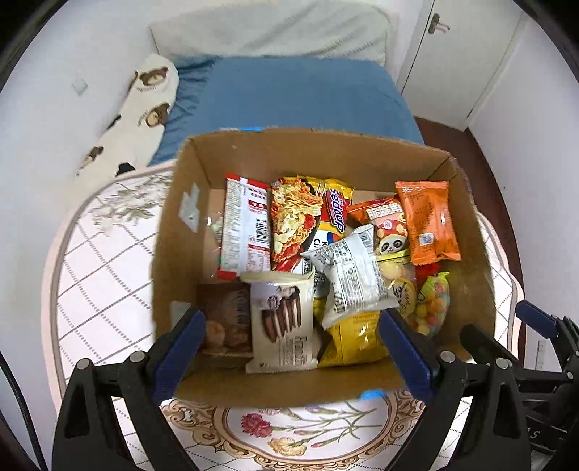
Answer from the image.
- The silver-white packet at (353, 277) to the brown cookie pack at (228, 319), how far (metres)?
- Approximately 0.142 metres
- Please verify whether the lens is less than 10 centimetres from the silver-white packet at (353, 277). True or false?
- False
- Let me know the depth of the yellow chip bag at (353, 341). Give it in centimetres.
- Approximately 20.1 centimetres
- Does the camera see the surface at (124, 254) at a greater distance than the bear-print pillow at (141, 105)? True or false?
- False
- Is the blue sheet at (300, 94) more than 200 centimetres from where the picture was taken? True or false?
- False
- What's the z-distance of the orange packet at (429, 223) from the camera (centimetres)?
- Approximately 22.6 centimetres
